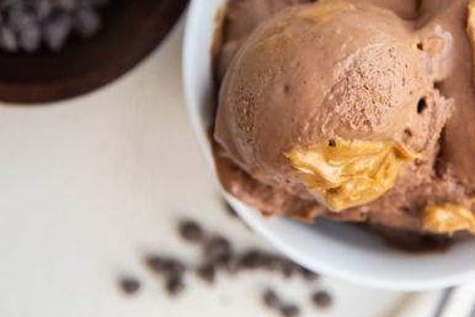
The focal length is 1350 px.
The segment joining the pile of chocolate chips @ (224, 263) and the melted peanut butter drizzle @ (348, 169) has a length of 11.1 centimeters.
